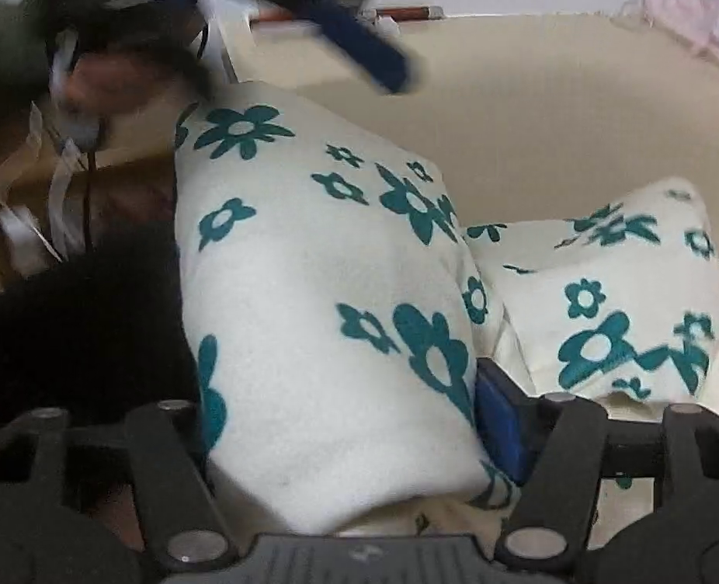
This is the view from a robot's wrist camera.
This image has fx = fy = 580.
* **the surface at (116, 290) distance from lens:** 42.9cm
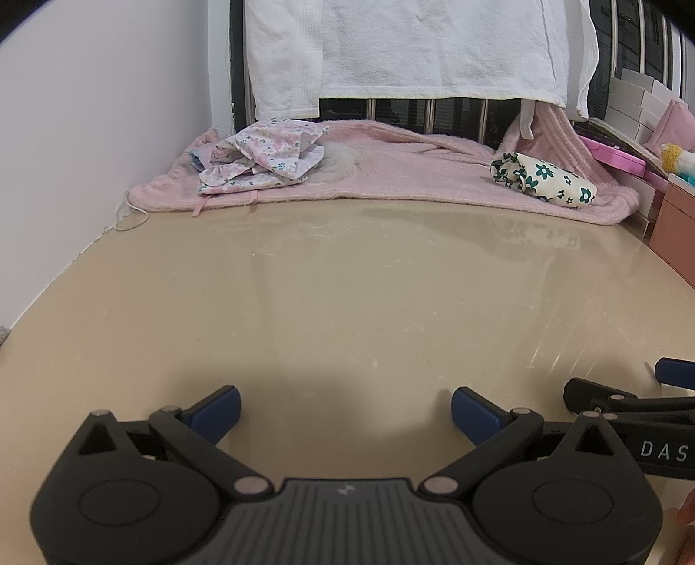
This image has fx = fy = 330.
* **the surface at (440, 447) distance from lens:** 14.4cm
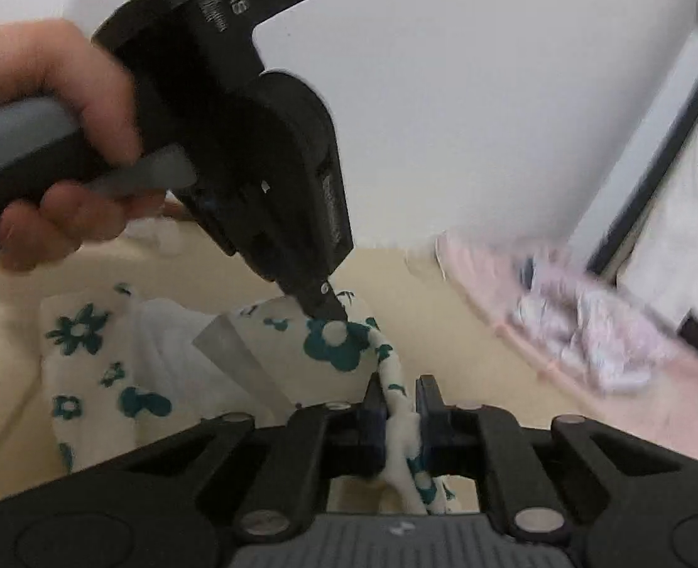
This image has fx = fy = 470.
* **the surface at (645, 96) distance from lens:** 69.8cm
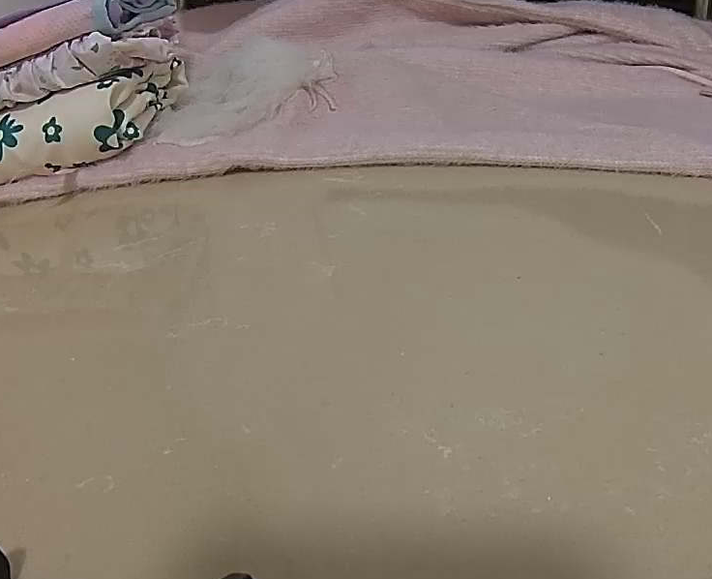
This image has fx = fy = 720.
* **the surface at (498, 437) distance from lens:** 20.0cm
